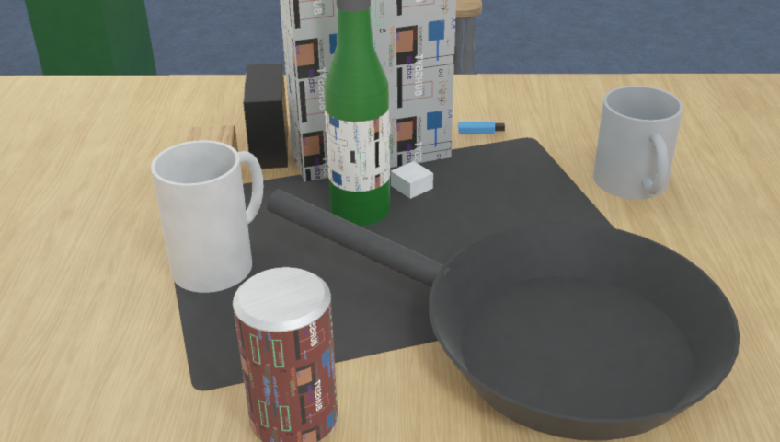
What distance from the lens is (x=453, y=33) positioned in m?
0.910

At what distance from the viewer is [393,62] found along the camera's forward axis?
90.8 centimetres

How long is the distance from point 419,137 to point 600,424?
429mm

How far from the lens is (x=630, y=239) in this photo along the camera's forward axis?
2.608 ft

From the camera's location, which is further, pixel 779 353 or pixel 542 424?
pixel 779 353

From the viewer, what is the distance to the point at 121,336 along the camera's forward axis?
76.0cm

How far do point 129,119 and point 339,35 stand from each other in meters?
0.387

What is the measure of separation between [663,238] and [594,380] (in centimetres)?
22.1

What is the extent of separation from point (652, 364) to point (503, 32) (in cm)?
268.5

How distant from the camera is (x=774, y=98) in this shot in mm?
1105

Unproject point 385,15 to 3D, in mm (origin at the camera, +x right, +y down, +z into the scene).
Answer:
(-4, -200, 877)

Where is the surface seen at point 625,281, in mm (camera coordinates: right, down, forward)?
(207, 53, 797)

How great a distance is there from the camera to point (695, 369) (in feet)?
2.330

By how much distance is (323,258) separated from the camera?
0.846 m

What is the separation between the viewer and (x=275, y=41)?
127.10 inches

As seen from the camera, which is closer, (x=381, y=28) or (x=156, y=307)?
(x=156, y=307)

